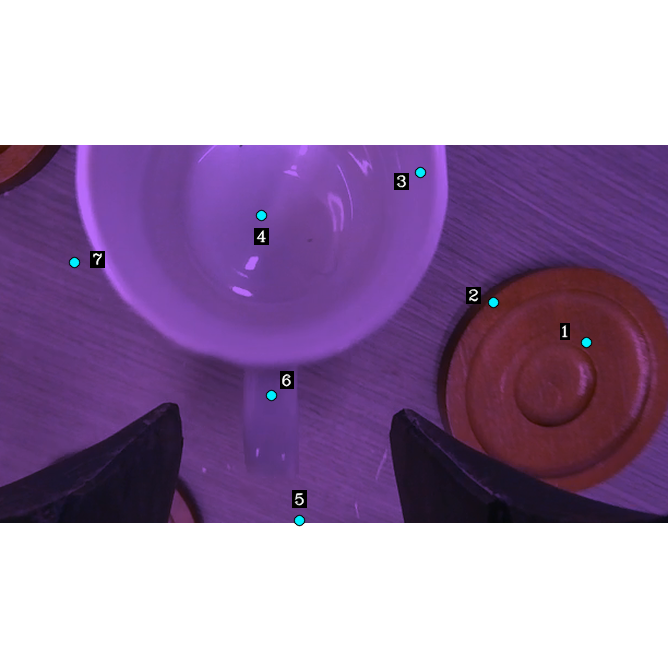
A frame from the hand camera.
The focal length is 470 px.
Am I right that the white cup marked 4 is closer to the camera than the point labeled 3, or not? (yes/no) No
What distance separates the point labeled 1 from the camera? 227 millimetres
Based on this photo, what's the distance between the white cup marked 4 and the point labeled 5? 145 millimetres
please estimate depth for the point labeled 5 228 millimetres
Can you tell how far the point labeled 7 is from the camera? 197 millimetres
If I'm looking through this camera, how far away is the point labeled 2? 216 millimetres
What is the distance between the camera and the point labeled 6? 128 millimetres
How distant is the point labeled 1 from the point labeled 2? 50 millimetres
